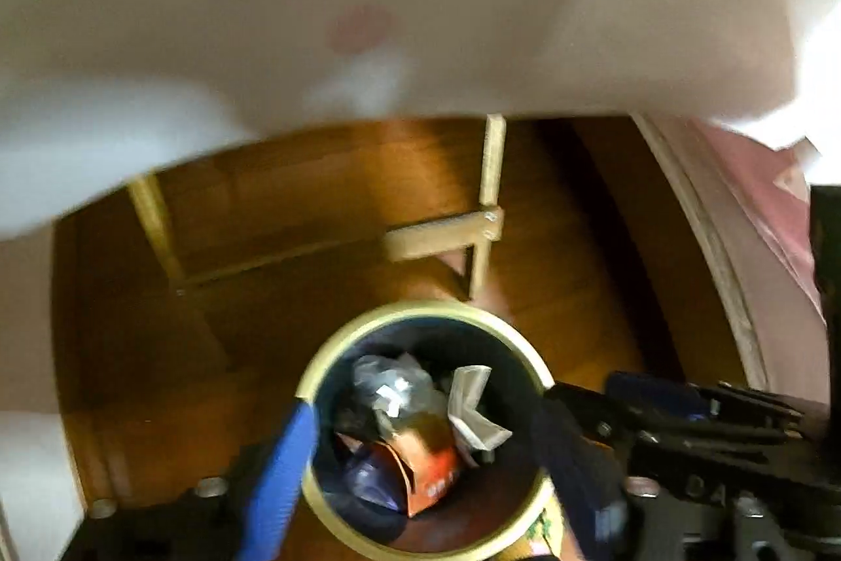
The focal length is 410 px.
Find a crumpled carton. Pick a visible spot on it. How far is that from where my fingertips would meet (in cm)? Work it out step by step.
Where the fingertips would meet: at (423, 413), depth ≈ 13.1 cm
Crumpled carton: at (465, 418), depth ≈ 42.2 cm
Ahead = object depth - fingertip depth = 42.2 - 13.1 = 29.1 cm
Right of the fingertips ≈ 4.4 cm
Down from the fingertips ≈ 8.4 cm
Distance = sqrt(ahead^2 + right^2 + down^2) = sqrt(29.1^2 + 4.4^2 + 8.4^2) = 30.6 cm
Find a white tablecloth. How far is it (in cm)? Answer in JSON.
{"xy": [342, 3], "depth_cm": 4.7}
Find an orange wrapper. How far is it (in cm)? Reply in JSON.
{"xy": [427, 461], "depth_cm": 41.5}
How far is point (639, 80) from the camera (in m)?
0.082
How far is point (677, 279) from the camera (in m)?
0.492
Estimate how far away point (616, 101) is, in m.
0.093
